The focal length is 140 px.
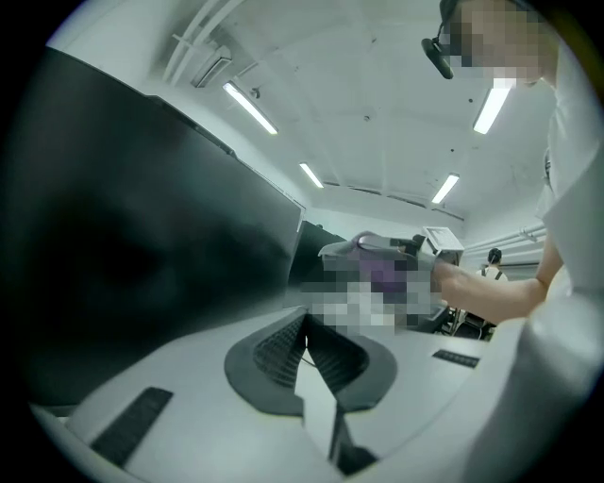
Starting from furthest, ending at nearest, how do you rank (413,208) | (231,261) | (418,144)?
(413,208), (418,144), (231,261)

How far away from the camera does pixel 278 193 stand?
0.27 meters

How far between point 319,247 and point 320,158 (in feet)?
13.79

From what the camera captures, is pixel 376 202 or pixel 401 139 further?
pixel 376 202

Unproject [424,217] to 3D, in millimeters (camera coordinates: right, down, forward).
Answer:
(3777, -716, 3747)

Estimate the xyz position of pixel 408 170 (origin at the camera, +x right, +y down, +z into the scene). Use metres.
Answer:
(2.523, -1.718, 2.858)

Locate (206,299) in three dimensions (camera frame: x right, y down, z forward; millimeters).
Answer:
(-130, 79, 157)

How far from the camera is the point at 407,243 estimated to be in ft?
0.71

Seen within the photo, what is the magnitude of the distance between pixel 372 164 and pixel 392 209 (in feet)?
5.61

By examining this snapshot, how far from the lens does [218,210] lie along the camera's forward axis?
0.16 meters

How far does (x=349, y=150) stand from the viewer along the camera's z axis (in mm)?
3181

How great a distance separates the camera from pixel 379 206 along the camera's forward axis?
4.41 m

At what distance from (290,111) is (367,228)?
3.92m

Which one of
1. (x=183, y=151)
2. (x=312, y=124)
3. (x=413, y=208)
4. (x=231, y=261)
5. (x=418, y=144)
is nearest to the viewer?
(x=183, y=151)

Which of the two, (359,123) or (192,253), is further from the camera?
(359,123)

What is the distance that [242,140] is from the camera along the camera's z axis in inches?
98.29

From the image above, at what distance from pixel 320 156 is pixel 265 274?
4394 millimetres

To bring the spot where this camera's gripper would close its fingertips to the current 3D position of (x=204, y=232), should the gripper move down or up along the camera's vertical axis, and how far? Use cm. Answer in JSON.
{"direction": "up", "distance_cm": 6.2}

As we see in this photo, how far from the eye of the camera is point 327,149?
343.4cm

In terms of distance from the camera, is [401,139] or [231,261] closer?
[231,261]

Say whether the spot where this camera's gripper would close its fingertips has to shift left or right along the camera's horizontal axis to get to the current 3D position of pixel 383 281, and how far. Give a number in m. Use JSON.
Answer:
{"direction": "right", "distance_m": 0.135}

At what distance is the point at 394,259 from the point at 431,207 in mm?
5173

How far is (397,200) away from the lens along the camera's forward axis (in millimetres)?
4186

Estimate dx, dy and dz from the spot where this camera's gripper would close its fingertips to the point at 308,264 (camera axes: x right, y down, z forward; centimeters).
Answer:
(0.1, 3.7, 40.0)

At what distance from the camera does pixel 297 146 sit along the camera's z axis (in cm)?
364.4

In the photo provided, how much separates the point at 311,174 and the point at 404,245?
371.2cm

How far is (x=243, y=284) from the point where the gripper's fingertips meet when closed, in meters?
0.15
